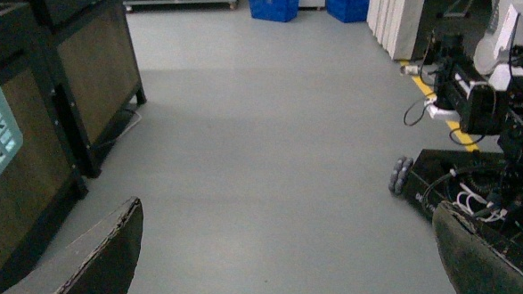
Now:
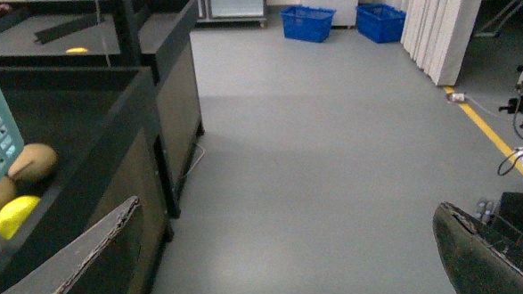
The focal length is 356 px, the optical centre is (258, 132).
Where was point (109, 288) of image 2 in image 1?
on the gripper
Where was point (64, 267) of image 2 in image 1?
on the gripper
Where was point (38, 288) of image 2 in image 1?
on the gripper
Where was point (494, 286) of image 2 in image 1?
on the gripper
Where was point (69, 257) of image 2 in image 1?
on the gripper
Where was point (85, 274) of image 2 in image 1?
on the gripper
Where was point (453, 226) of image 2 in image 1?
on the gripper
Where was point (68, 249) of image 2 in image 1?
on the gripper
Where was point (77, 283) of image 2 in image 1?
on the gripper
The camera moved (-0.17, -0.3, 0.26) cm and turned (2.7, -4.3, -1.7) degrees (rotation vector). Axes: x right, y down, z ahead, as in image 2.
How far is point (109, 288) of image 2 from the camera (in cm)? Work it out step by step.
Same point in image 1: it moves with the camera, so can't triangulate
Depth ≈ 8.1 cm
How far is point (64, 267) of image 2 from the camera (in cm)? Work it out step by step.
Same point in image 1: it moves with the camera, so can't triangulate
Depth ≈ 7.1 cm
